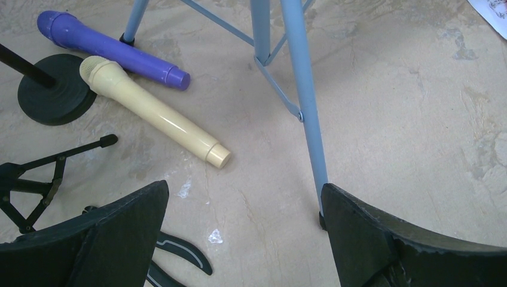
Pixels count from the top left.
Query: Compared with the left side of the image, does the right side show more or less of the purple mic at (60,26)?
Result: Less
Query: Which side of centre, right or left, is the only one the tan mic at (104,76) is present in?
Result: Left
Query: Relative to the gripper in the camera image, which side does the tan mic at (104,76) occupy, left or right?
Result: Left
